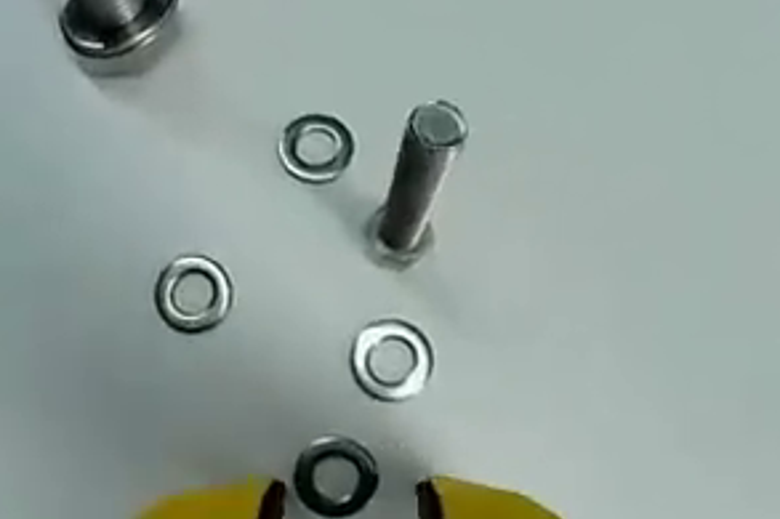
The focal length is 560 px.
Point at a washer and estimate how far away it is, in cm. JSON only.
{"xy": [187, 267], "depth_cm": 13.8}
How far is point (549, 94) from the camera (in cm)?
15.1
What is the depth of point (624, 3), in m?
0.16
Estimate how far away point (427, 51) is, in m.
0.15
